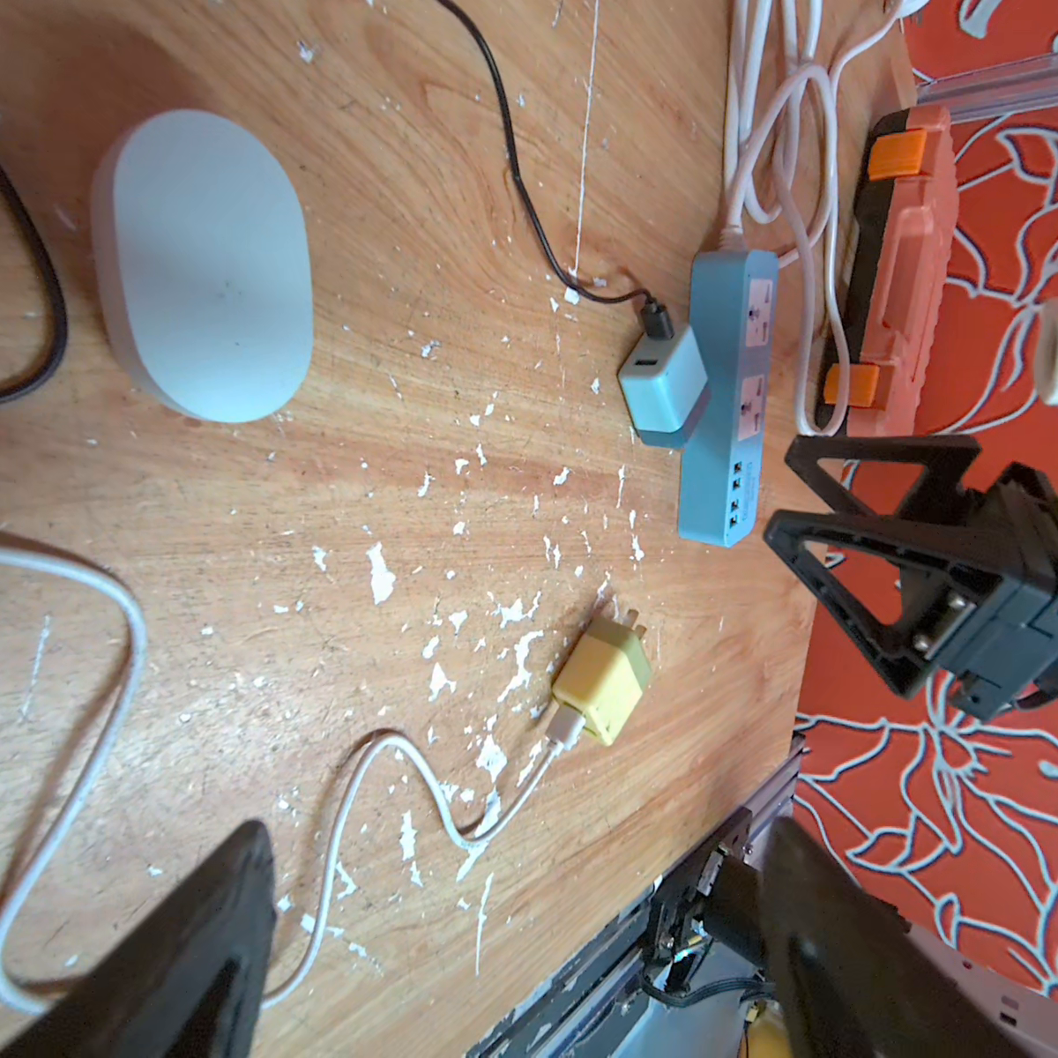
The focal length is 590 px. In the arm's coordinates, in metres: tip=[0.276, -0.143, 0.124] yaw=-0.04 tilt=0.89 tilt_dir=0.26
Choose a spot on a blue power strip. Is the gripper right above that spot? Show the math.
Blue power strip: pixel (736, 277)
Going straight down, the gripper lands at: (214, 644)
Gap right in the image ~ 0.271 m
Gap up in the image ~ 0.109 m
Image right, in the arm's axes = (cos(yaw), sin(yaw)) = (cos(-0.04), sin(-0.04)) = (0.999, -0.040)
Image up, in the arm's axes = (-sin(yaw), cos(yaw)) = (0.040, 0.999)
Move = gap right * image right + gap up * image up = 0.271 * (0.999, -0.040) + 0.109 * (0.040, 0.999) = (0.275, 0.098) m
New position = tip + move = (0.276, -0.143) + (0.275, 0.098) = (0.551, -0.045) m
Distance to move = sqrt(0.275**2 + 0.098**2) = 0.292 m
Lined up (within 0.02 m)? 0.292 >= 0.02, so no
